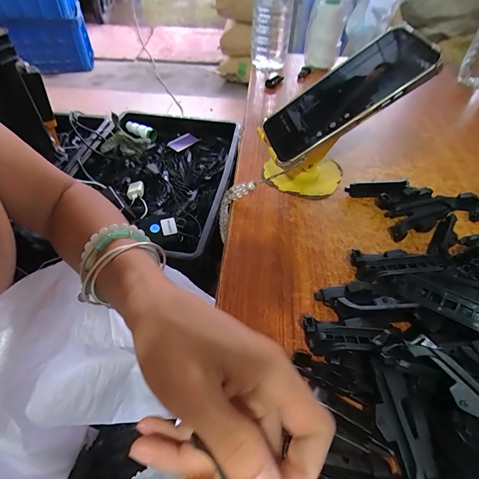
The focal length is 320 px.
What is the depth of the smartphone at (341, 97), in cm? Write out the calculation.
Edges: (271, 148), (431, 43)
True size across the view ≈ 19.2 cm
Size in pixels = √((431 − 271)² + (148 − 43)²) = 191 px
Distance from the camera = focal length × true size ÷ size in pixels = 320 × 19.2 ÷ 191 = 32.2 cm
